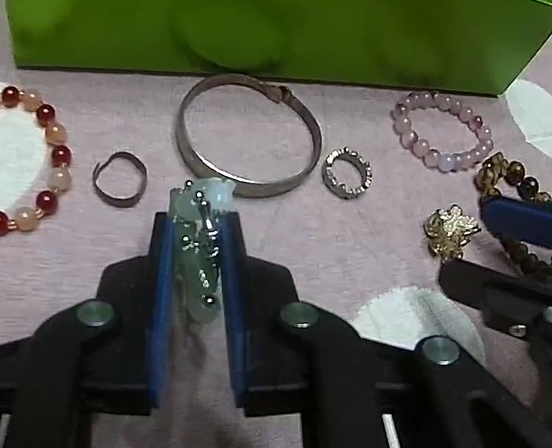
### How far does the camera sit from pixel column 548, row 9? Give it in mm. Just the number.
192

### Which is closer: pixel column 502, row 304, pixel column 271, row 411?
pixel column 271, row 411

### Give me the range from the camera to pixel column 101, row 49. Give it in mm. Just the number.
166

### Tell me if pixel column 471, row 173 is farther away than pixel column 453, row 325.
yes

### What's the depth of pixel column 365, row 225 in this frame? Give it in mm. Just the number.
188

